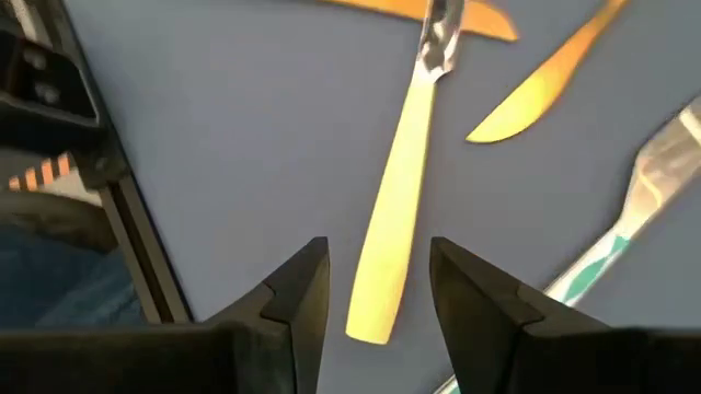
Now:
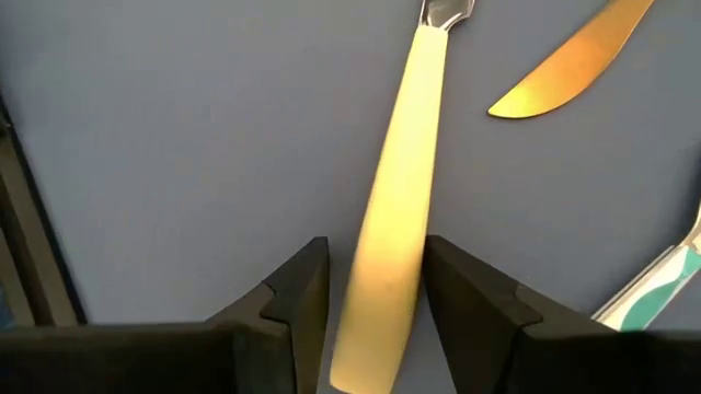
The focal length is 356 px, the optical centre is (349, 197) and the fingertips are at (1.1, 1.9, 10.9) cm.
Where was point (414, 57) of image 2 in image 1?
[408, 103]
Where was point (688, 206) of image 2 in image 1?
[617, 203]
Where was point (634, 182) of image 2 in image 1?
[577, 186]
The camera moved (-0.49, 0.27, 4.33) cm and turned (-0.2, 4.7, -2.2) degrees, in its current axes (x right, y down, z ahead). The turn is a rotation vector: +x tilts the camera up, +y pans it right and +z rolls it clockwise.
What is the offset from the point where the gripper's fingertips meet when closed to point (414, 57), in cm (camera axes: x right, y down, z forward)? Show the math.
In image 1: (408, 103)
Lens distortion: small
Without the rotation = (408, 103) rotated by (0.2, -4.7, 2.2) degrees = (382, 104)
Parallax in y = 104 - 57 = 47 px
Pixels from centre = 104 - 197 = -93 px
Depth = (focal length × move down - pixels from centre × move ahead) / parallax = (356 × 0.27 - (-93) × 4.33) / 47 = (96.12 - (-402.69)) / 47 = 498.81 / 47 = 10.6 cm
Right of the camera = (x - centre x) × depth / focal length = (414 - 349) × 10.6 / 356 = 1.9 cm
Down from the camera = (y - centre y) × depth / focal length = (57 - 197) × 10.6 / 356 = -4.2 cm
From the fingertips = (right, down, depth) - fingertips = (1.9, -4.2, 10.6) - (1.1, 1.9, 10.9) = (0.8, -6.1, -0.3) cm
If I closed now, would that point be between the fingertips? no
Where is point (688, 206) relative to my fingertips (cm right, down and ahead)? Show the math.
In image 1: (617, 203)
Lens distortion: small
Without the rotation = (617, 203) rotated by (0.2, -4.7, 2.2) degrees = (573, 211)
Parallax in x = 573 - 688 = -115 px
Pixels from centre = 573 - 349 = 224 px
Depth = (focal length × move right - pixels from centre × move ahead) / parallax = (356 × (-0.49) - 224 × 4.33) / (-115) = (-174.44 - 969.92) / (-115) = -1144.36 / (-115) = 10.0 cm
Right of the camera ≈ 9.7 cm
Down from the camera ≈ 0.3 cm
From the fingertips = (right, down, depth) - fingertips = (9.7, 0.3, 10.0) - (1.1, 1.9, 10.9) = (8.6, -1.6, -0.9) cm
If I closed now, would that point be between the fingertips? no
